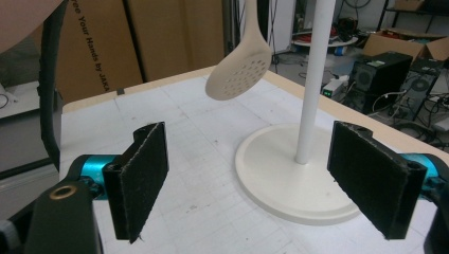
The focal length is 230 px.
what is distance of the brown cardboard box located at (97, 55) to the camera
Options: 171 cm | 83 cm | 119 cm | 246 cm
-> 171 cm
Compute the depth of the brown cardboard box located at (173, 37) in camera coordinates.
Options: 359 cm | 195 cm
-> 195 cm
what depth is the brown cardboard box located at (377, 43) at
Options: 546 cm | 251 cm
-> 251 cm
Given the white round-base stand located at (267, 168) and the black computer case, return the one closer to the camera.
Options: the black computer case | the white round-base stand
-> the white round-base stand
